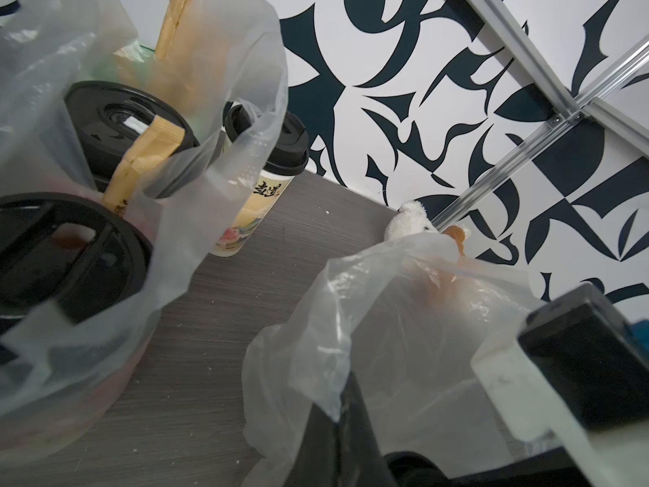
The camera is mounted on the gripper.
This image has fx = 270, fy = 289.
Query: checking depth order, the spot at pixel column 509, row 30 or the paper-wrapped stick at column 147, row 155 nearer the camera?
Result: the paper-wrapped stick at column 147, row 155
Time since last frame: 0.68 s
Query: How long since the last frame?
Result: It has been 0.68 s since the last frame.
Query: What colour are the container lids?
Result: Black
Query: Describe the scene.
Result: Translucent plastic bags sit on a dark wood-grain surface, and the bag on the left holds containers with lids. A lidded cup stands near a wall with a bold curvy pattern, and a small fluffy item is partly hidden behind the other bag. Parts of a gripper show at the lower edge.
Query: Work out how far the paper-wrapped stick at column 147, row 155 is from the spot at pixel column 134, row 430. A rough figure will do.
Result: 9 inches
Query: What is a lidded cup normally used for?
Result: It is normally used for holding a drink without spilling it.
